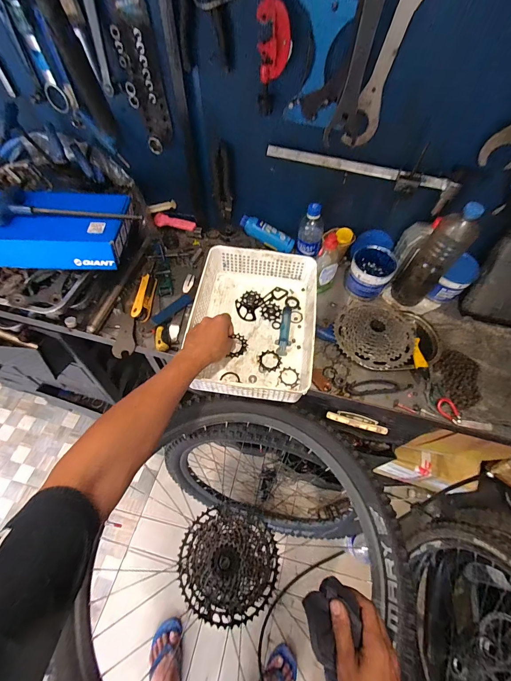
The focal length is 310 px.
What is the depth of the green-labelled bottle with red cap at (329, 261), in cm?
72.9
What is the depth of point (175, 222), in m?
0.858
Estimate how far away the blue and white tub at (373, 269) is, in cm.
75.9
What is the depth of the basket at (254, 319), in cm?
65.3
